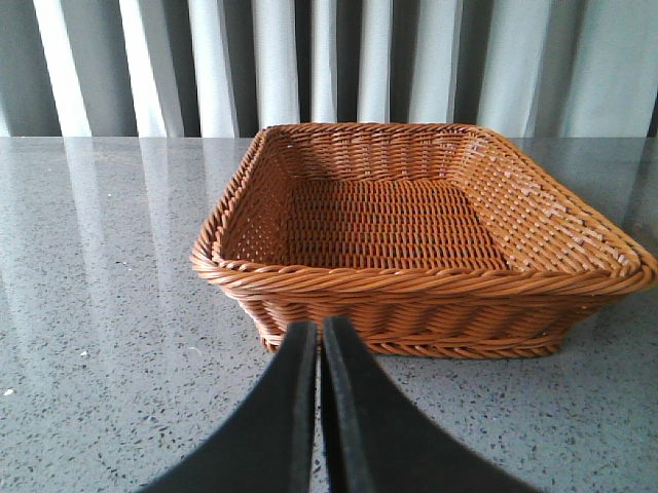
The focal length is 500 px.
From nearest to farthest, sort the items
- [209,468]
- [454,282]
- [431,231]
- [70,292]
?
[209,468], [454,282], [70,292], [431,231]

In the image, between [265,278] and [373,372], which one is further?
[265,278]

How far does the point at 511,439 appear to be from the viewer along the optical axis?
0.797 feet

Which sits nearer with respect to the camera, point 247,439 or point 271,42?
point 247,439

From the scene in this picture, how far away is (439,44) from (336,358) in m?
0.703

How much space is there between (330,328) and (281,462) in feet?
0.149

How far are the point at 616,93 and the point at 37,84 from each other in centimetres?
86.4

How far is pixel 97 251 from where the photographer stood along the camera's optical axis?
42.1 centimetres

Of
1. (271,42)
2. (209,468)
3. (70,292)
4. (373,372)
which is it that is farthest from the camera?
(271,42)

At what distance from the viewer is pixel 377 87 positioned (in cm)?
74.5

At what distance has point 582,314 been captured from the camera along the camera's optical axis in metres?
0.271

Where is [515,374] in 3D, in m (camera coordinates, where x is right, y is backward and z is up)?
(0.104, -0.284, -0.084)

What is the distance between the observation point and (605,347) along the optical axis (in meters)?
0.306

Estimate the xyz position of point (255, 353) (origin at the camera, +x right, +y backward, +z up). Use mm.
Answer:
(-44, -298, -77)

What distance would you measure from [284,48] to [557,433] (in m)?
0.619

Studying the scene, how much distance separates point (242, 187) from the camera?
36.2cm

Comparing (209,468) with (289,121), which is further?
(289,121)

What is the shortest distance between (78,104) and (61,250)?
1.307ft

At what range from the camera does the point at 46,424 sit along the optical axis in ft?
0.819

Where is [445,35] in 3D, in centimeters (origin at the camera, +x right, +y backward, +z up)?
(16.3, -71.2, 26.5)

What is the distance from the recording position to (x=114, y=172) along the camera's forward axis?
61.1cm

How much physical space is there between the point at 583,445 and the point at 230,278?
0.185 metres

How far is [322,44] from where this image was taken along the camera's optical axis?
718 mm
